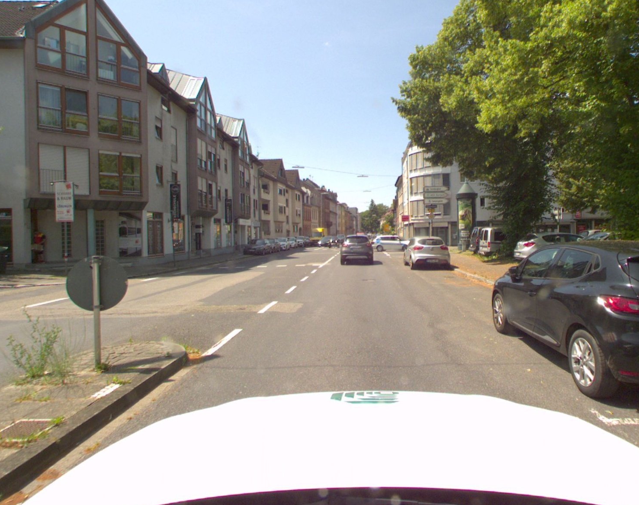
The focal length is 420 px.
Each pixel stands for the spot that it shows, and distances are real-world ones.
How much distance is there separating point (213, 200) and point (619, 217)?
2896 centimetres

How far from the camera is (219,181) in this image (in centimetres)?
3815

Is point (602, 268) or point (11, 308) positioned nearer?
point (602, 268)

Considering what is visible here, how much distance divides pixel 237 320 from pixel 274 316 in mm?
695

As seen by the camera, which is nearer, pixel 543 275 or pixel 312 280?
pixel 543 275

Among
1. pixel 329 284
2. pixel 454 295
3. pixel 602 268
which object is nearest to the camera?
pixel 602 268

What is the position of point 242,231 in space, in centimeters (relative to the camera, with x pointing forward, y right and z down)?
(4751, -826, -235)

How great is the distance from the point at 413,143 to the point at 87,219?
16737 millimetres

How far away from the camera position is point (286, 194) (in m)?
66.5

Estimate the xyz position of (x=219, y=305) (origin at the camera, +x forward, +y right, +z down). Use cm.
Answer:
(989, -223, 118)

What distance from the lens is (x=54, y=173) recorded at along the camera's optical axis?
20.4 meters

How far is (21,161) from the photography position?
20.5m

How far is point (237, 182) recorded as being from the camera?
42.6m

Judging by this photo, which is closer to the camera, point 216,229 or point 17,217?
point 17,217

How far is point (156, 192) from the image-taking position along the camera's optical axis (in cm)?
2570

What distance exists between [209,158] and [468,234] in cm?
2172

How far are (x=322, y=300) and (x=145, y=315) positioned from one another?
3723 mm

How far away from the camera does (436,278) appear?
14.3m

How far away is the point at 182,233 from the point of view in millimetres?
30133

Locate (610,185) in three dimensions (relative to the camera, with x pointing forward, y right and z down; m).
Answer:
(11.49, 8.59, -1.92)

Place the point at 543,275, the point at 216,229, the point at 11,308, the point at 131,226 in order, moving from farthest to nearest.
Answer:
the point at 216,229, the point at 131,226, the point at 11,308, the point at 543,275

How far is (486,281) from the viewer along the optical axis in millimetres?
12926

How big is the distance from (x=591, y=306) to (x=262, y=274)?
49.2 feet
